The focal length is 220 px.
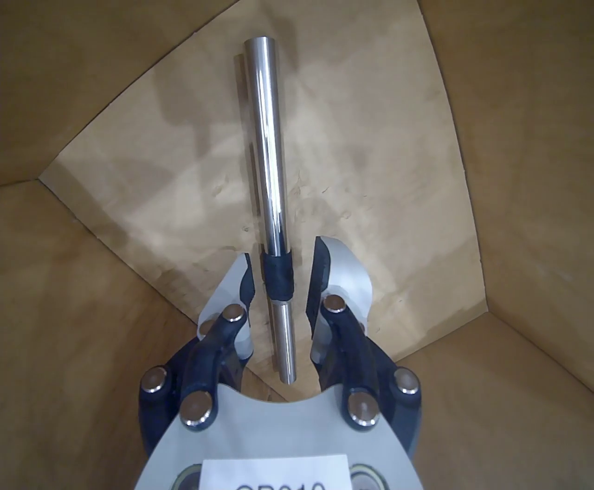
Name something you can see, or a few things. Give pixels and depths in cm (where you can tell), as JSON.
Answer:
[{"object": "black band", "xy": [278, 279]}, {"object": "shiny metal rod", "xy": [266, 139], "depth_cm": 11.8}, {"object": "box floor", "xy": [370, 163], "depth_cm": 14.8}]

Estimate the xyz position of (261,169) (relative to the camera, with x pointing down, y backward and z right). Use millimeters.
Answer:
(-41, -126, -18)

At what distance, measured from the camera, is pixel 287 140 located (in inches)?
5.38

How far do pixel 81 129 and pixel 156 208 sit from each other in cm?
5.8

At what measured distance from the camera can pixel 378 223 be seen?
168 millimetres

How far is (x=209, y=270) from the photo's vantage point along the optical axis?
6.57 inches

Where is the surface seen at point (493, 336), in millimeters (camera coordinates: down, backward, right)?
(90, -205, 192)

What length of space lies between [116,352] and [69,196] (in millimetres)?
100

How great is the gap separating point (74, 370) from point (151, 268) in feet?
0.245

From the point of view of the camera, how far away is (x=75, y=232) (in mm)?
135

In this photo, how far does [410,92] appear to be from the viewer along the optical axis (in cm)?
13.3

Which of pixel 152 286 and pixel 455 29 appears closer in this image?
pixel 455 29

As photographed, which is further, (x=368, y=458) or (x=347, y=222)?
(x=347, y=222)

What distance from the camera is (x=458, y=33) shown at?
0.346ft

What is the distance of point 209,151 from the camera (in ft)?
0.441

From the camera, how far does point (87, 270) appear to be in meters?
0.131

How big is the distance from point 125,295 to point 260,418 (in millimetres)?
134
